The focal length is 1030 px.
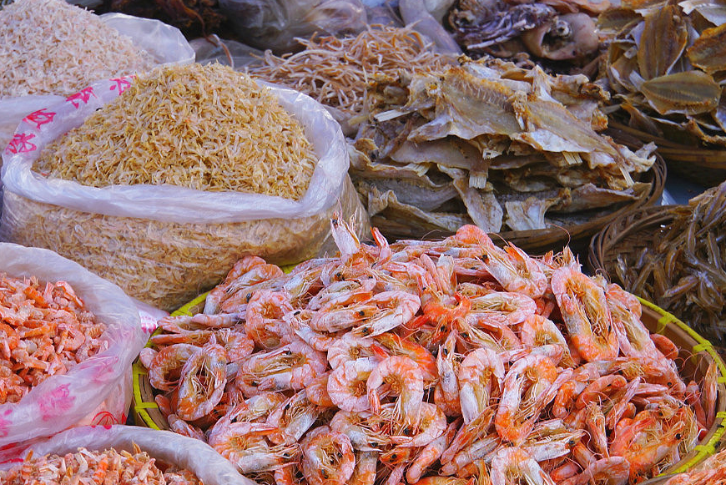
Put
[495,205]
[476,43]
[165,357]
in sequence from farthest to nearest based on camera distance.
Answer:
[476,43], [495,205], [165,357]

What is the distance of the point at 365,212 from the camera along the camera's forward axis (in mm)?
2737

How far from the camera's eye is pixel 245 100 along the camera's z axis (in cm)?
240

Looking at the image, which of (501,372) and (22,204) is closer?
(501,372)

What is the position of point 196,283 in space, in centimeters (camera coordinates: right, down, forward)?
(-38, 9, 236)

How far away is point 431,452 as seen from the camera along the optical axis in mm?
1792

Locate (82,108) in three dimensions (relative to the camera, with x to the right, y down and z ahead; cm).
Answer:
(-69, -33, 254)

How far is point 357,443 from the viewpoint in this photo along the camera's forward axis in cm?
182

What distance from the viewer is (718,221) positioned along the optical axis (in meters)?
2.47

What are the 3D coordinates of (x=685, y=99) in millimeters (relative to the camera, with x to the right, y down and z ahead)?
(945, -417, 3020)

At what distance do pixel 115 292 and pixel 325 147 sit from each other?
0.74 meters

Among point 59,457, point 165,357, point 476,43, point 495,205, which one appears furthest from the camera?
point 476,43

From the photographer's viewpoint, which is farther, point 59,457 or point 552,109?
point 552,109

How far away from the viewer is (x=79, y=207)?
223cm

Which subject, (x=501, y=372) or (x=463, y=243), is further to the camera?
(x=463, y=243)

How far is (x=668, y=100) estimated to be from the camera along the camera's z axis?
3040 mm

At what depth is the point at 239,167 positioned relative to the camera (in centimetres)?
228

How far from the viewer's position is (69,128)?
253 centimetres

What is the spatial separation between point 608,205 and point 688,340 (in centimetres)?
71

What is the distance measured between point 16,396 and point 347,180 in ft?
3.51

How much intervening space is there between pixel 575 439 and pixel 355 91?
1.66m

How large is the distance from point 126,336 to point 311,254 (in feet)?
2.32

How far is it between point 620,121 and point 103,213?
1.72m
